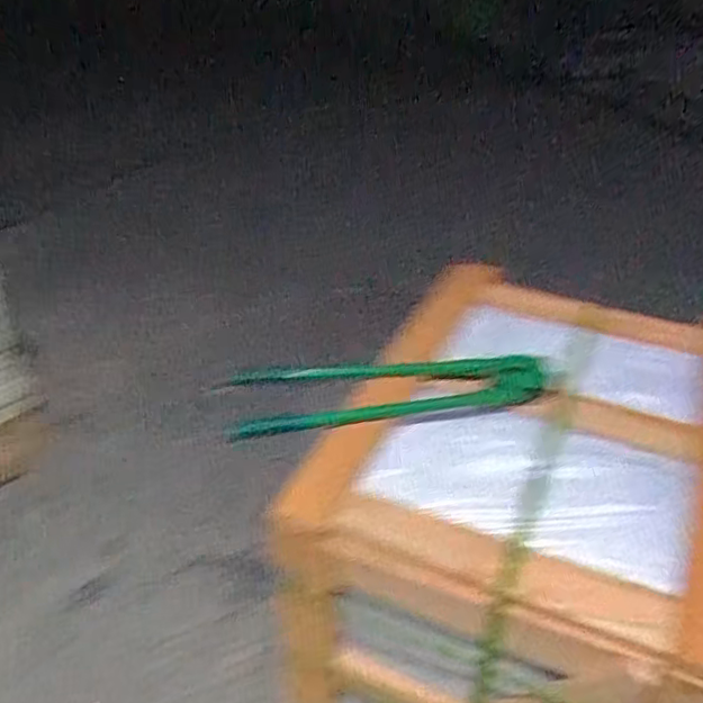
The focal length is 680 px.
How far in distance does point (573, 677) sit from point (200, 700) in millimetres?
923

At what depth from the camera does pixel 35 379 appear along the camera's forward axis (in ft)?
7.109

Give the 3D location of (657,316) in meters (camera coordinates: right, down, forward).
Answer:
(0.606, -0.069, 1.346)

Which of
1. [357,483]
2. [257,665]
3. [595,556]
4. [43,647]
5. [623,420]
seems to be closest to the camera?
[595,556]

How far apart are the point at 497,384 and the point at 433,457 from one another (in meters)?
0.211

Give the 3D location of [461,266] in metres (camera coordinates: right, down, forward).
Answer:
(0.230, -0.178, 1.419)

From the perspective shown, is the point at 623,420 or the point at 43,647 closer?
the point at 623,420

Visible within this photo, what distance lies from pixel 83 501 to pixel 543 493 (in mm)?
1405

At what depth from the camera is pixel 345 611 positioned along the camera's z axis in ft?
3.254

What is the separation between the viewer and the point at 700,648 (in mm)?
787

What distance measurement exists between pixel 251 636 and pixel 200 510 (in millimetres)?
411

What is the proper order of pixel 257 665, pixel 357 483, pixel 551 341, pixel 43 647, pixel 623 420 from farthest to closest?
pixel 43 647, pixel 257 665, pixel 551 341, pixel 623 420, pixel 357 483

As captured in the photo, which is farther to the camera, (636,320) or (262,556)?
(636,320)

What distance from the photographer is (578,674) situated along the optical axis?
2.738 ft

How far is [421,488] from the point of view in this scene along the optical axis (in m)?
0.974

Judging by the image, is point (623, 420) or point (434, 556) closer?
point (434, 556)

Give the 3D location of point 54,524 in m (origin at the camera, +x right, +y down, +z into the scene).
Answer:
(-0.812, 0.474, 1.887)

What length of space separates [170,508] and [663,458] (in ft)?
4.205

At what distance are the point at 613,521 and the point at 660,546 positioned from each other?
2.52 inches

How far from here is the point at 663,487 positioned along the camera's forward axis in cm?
96.8

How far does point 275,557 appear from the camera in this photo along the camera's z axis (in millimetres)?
907

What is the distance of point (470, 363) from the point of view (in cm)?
116.2

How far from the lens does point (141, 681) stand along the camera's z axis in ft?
4.847
